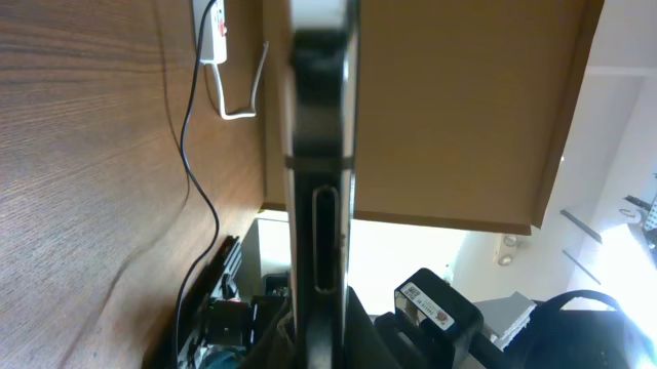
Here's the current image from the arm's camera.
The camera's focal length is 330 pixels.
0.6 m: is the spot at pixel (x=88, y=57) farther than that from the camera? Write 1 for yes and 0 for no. 0
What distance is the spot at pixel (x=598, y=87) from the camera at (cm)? Roughly 188.8 cm.
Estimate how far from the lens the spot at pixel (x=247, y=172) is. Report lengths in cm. 75.6 cm or so.
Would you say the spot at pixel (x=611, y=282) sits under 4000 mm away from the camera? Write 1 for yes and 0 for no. 1
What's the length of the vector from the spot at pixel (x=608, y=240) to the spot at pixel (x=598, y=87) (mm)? roughly 985 mm
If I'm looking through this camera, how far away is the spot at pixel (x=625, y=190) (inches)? 79.8 in from the camera.
